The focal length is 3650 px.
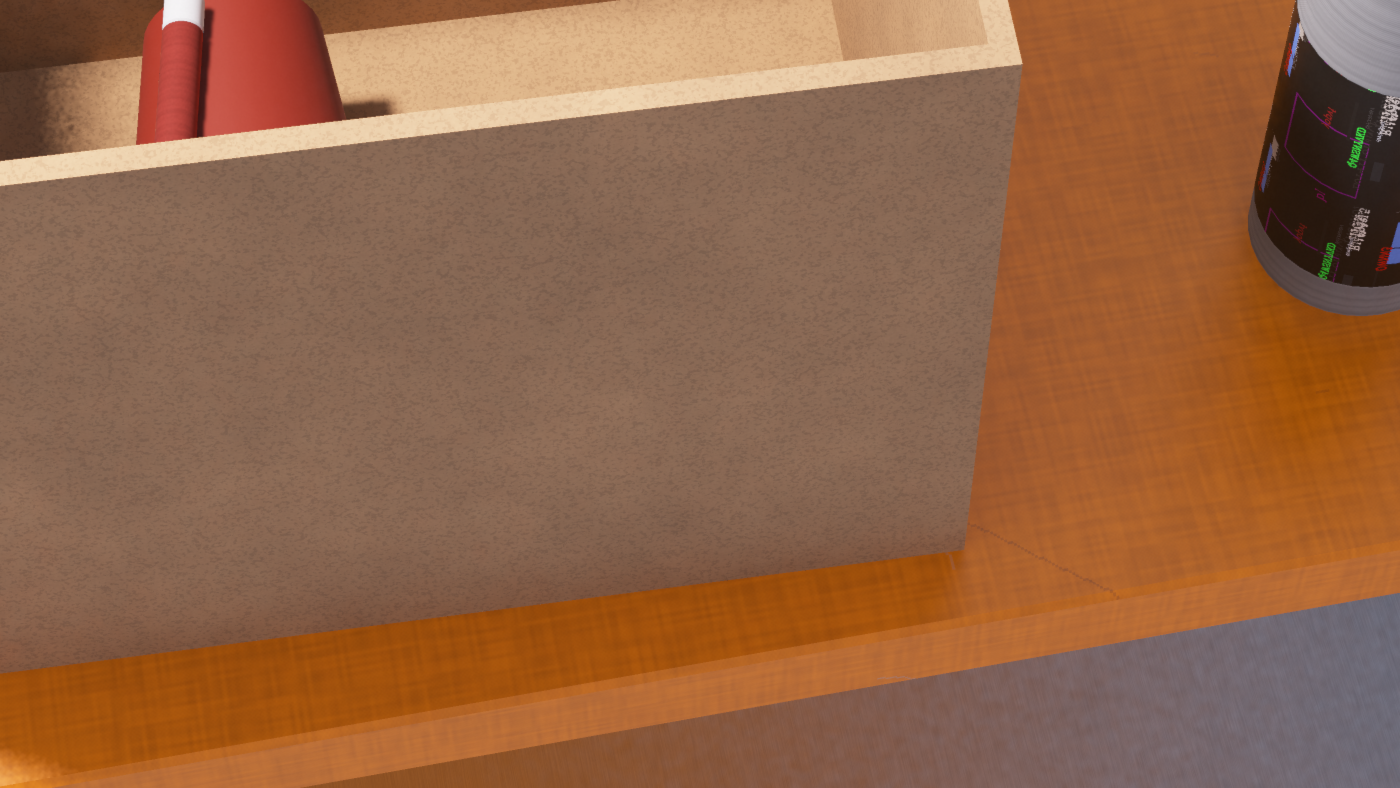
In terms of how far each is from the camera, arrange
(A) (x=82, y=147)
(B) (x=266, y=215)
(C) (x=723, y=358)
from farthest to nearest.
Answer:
(A) (x=82, y=147) > (C) (x=723, y=358) > (B) (x=266, y=215)

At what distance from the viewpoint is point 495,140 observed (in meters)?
0.79

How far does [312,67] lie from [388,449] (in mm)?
147

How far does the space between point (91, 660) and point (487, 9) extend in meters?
0.23

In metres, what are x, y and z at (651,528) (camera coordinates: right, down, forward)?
(-0.013, 0.035, 0.944)

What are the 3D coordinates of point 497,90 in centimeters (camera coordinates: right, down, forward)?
(-5.9, -8.8, 105.4)

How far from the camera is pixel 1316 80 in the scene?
0.94 meters

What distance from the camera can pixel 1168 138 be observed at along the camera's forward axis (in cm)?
104.8

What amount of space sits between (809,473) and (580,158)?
0.16m

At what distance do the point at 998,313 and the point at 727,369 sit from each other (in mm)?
157

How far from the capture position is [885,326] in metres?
0.88

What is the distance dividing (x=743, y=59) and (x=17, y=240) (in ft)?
1.04

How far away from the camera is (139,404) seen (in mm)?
858

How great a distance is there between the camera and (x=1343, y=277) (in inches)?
39.43

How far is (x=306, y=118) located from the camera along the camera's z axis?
38.44 inches

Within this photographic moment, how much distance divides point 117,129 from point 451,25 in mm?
102

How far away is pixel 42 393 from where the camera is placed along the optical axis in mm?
848

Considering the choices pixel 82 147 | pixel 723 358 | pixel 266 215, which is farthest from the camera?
pixel 82 147

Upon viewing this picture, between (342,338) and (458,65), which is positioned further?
(458,65)

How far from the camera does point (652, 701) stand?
971mm

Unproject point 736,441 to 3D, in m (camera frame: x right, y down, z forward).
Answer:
(0.009, 0.012, 0.912)

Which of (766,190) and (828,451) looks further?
(828,451)
